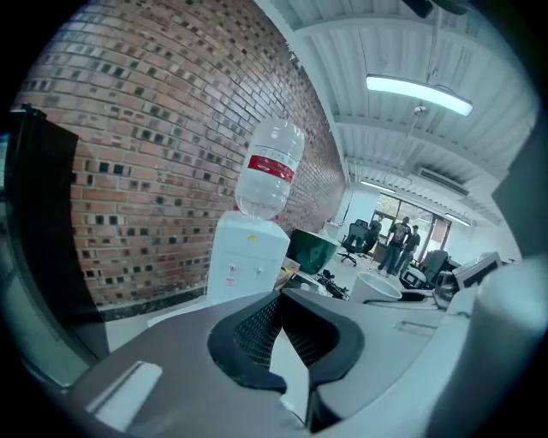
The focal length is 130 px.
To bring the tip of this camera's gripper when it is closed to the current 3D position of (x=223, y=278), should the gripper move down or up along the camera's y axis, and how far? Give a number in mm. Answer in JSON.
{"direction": "down", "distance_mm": 186}

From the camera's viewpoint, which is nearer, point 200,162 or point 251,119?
point 200,162

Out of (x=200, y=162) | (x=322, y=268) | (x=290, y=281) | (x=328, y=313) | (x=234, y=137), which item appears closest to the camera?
(x=328, y=313)

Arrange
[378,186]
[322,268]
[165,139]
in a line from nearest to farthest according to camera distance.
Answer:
[165,139], [322,268], [378,186]

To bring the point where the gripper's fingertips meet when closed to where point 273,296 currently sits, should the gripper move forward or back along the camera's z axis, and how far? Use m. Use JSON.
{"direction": "back", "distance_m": 0.019}

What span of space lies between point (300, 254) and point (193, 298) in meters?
1.48

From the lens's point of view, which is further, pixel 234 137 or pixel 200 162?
pixel 234 137

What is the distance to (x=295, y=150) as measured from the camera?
493 millimetres

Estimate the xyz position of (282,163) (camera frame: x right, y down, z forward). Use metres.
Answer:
(0.026, -0.219, 0.469)

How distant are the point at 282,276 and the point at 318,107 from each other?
81.40 inches

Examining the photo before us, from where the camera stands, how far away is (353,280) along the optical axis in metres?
2.08

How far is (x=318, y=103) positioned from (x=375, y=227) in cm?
399.0

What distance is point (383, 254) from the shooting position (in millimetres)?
3229

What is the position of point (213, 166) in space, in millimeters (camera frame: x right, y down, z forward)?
(-380, -333, 709)

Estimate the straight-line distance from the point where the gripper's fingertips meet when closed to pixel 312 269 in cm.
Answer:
196.3

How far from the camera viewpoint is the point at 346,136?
7.744 feet

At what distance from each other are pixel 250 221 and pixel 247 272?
0.688 ft

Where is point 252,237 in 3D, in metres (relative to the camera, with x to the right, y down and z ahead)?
(-0.088, 0.061, 0.470)

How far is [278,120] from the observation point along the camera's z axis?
44.5cm

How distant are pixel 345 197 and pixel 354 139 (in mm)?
2418

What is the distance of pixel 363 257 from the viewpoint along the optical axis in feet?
12.25

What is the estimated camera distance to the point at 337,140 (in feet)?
7.12

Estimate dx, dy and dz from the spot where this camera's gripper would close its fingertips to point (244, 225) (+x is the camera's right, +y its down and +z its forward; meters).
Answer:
(-0.125, -0.037, 0.362)

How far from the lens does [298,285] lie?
1071 millimetres

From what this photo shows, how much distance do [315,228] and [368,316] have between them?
302.0 centimetres

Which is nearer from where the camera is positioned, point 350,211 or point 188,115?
point 188,115

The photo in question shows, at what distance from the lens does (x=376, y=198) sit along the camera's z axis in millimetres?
4014
